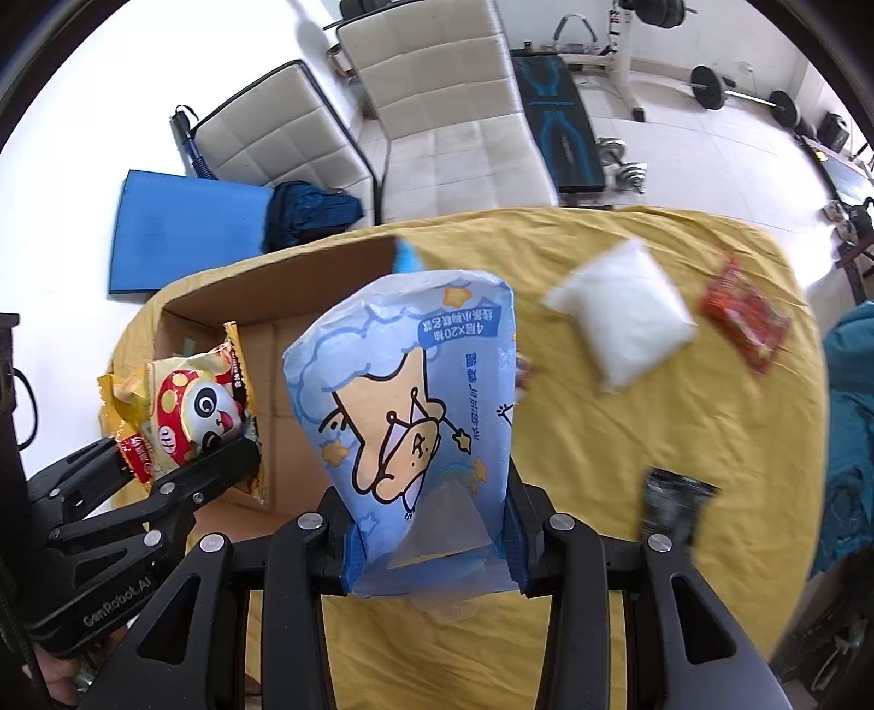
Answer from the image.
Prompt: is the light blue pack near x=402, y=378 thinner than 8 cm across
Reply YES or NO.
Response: YES

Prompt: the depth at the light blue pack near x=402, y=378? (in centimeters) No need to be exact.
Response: Close to 9 cm.

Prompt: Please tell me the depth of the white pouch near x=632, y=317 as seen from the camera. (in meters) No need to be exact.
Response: The white pouch near x=632, y=317 sits about 0.24 m away.

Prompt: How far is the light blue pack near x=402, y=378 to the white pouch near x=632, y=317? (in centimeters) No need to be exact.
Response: I'd say 23 cm.

